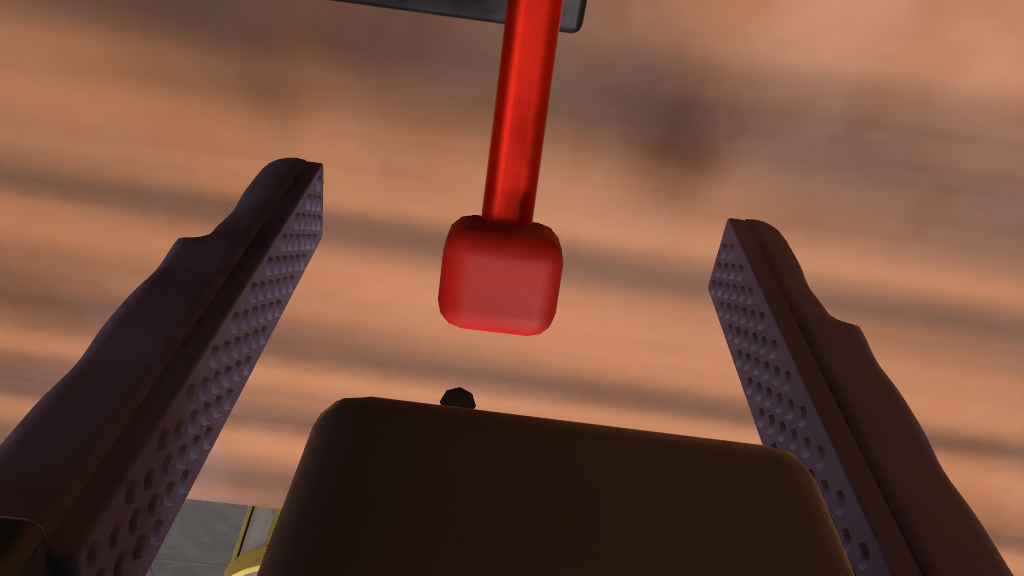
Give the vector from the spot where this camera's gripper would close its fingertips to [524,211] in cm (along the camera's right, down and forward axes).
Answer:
(0.0, 0.1, -4.3)

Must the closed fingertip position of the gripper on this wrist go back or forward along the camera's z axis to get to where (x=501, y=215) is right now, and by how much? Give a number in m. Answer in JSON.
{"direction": "back", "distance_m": 0.043}

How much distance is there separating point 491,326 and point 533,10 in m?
0.046

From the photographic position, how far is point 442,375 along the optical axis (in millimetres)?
243

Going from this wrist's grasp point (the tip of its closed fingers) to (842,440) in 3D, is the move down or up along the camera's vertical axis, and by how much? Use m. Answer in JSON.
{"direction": "down", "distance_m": 0.032}

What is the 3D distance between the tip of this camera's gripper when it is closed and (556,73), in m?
0.034

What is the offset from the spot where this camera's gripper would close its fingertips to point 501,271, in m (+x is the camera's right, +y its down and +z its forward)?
(-0.004, 0.010, -0.049)

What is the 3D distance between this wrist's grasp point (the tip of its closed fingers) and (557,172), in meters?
0.028

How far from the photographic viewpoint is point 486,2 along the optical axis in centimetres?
14.5

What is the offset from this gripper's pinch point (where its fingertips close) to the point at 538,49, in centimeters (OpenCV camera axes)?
(0.2, -2.2, -5.0)

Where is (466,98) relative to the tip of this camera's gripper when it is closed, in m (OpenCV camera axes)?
(-0.012, -0.029, 0.011)

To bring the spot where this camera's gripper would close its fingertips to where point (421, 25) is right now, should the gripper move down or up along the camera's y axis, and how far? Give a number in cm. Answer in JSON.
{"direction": "up", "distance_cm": 4.1}

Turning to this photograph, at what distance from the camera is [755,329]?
140mm

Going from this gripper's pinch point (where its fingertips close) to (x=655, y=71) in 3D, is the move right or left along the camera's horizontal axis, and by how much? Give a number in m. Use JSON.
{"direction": "right", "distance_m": 0.028}

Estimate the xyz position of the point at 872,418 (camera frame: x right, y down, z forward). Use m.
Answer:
(0.048, 0.017, 0.110)

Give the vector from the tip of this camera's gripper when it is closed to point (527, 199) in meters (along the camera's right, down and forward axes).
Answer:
(0.000, -0.001, -0.043)

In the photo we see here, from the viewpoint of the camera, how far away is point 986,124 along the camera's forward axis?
0.177 m

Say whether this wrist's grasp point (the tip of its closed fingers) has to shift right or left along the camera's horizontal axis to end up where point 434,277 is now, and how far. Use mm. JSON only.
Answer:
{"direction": "left", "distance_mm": 22}
